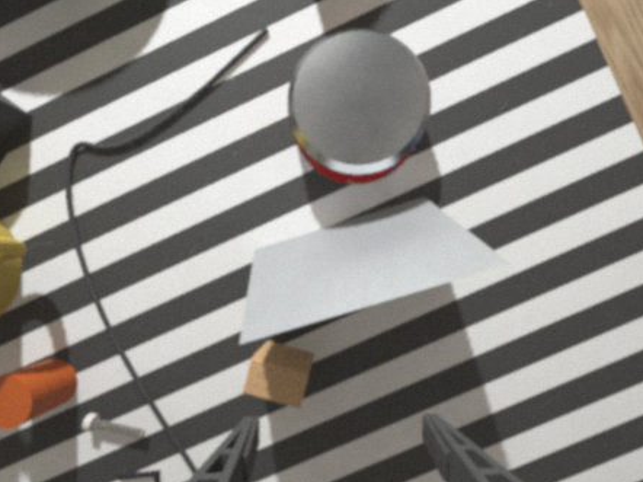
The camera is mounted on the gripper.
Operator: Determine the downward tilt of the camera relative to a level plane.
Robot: approx. 85°
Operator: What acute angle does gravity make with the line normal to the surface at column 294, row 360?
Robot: approx. 90°
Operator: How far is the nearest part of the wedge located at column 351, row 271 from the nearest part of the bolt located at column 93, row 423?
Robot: approx. 0.119 meters
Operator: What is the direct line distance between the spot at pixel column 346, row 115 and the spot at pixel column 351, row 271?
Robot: approx. 0.094 meters
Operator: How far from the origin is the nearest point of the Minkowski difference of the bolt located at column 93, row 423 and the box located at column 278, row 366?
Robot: approx. 0.090 meters
